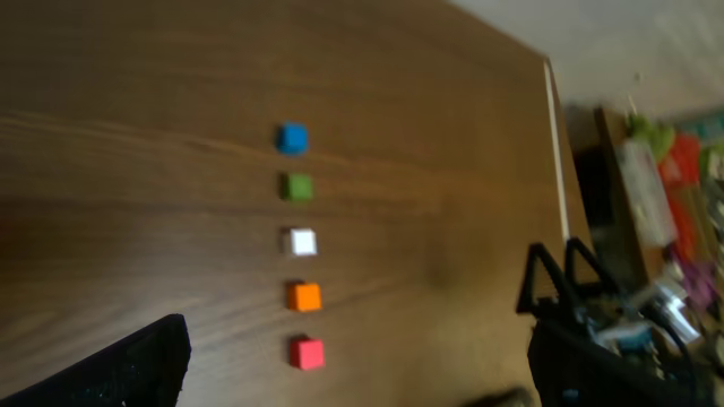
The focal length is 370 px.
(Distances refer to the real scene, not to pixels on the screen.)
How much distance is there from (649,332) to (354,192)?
1.136 feet

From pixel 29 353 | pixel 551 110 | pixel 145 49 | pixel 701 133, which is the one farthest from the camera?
pixel 701 133

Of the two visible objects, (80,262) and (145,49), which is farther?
(145,49)

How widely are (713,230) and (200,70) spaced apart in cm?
191.7

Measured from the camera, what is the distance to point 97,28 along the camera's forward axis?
35.3 cm

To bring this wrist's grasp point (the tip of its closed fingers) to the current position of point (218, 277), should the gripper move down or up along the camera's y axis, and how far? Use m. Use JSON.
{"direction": "down", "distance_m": 0.037}

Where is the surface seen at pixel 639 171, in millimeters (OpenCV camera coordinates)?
(975, -113, 1239)

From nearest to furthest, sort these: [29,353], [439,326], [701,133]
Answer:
[29,353], [439,326], [701,133]

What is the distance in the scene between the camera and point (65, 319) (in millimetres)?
288

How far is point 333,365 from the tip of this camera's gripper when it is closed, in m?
0.355

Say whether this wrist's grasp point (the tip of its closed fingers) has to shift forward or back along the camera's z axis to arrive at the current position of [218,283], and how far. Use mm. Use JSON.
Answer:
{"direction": "forward", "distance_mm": 268}

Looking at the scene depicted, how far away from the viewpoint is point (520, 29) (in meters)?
0.875

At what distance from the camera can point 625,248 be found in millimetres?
1220

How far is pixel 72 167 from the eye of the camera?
0.316 meters

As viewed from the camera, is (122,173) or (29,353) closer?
(29,353)

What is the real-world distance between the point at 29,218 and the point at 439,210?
49.9 centimetres

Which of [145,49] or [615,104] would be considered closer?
[145,49]

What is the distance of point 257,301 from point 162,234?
11.5 cm

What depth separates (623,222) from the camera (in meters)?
1.211

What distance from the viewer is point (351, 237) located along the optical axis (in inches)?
18.68

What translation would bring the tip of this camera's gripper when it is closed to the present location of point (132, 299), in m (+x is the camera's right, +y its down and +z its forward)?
(-0.193, 0.047, 0.222)

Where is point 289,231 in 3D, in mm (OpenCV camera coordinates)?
(-75, 31, 424)

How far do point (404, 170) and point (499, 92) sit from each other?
1.271 ft

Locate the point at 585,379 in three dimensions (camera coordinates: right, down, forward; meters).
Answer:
(0.046, 0.035, 0.072)

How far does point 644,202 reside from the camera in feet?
4.006

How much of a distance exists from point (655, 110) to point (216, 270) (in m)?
1.706

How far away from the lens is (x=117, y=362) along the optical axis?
0.072m
